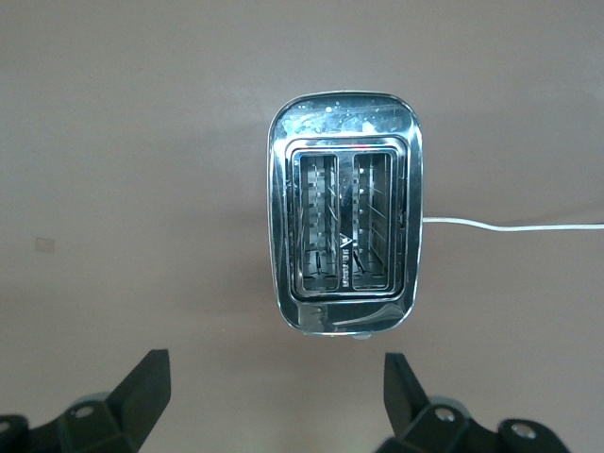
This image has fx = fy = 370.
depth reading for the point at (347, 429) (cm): 62.2
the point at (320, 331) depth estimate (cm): 38.9
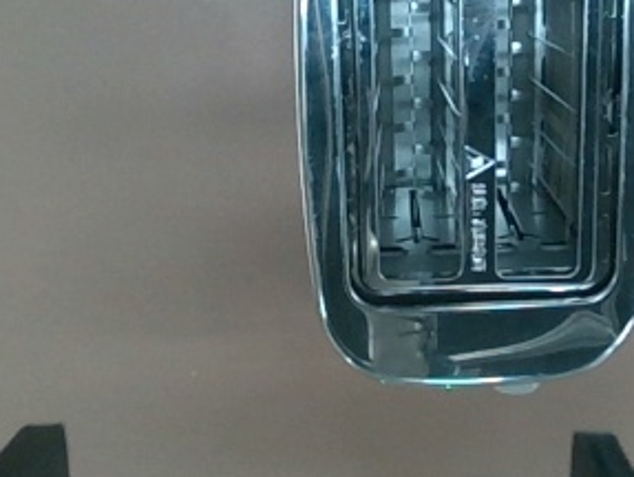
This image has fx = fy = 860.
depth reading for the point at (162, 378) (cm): 61.2
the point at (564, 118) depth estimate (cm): 38.7
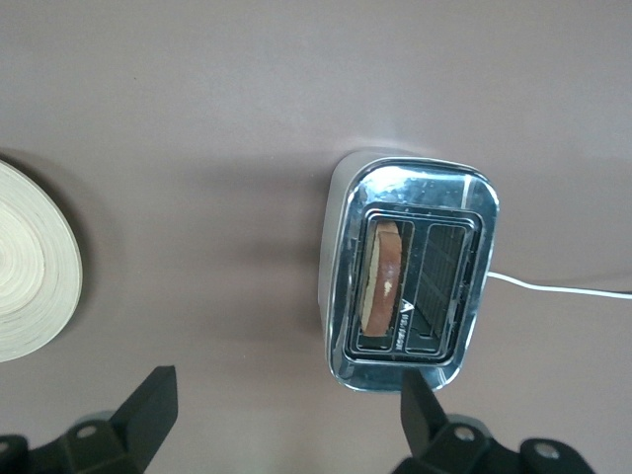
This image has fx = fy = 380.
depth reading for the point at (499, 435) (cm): 66.2
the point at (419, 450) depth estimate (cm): 12.3
